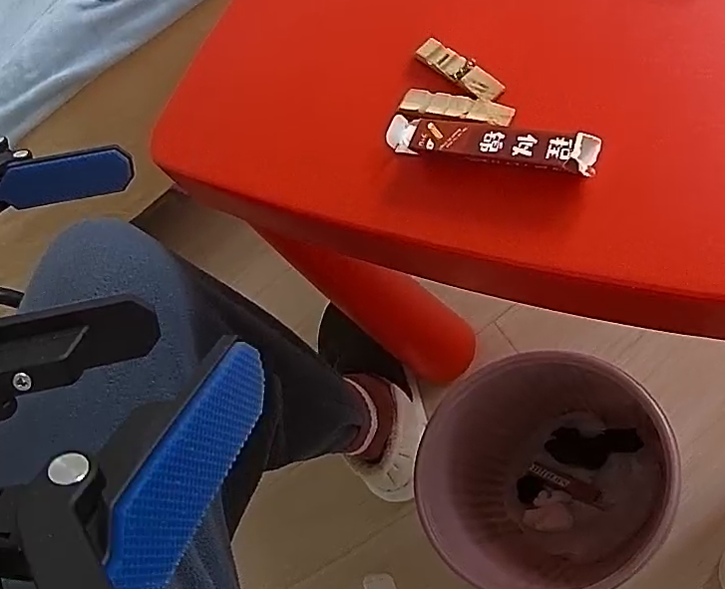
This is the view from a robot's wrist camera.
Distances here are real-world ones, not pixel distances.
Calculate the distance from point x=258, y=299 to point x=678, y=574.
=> Around 0.680 m.
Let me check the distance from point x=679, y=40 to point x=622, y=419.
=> Around 0.425 m.
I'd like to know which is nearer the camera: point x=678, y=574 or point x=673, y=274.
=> Point x=673, y=274.
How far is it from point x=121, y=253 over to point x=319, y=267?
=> Around 0.199 m.
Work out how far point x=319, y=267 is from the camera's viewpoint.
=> Around 0.510 m.
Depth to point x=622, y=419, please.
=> Around 0.560 m.
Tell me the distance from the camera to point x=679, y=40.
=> Around 0.228 m.
